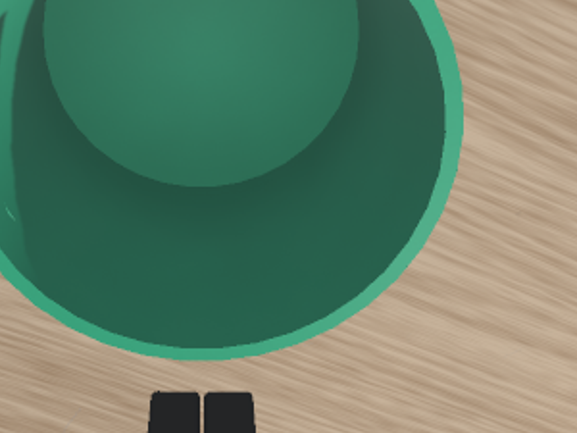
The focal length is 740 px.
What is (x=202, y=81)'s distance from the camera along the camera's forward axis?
195 mm

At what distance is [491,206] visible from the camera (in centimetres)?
22.6

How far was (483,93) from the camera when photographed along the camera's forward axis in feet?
0.687

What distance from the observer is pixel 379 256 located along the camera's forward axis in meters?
0.143

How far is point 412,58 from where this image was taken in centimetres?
14.2

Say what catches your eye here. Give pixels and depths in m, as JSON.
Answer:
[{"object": "mug", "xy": [191, 118], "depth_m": 0.199}]

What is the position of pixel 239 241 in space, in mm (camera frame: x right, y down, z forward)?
(-12, 6, 179)

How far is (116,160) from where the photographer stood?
0.202m

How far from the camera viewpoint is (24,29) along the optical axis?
159 mm

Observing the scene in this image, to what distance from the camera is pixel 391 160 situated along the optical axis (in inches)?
6.14
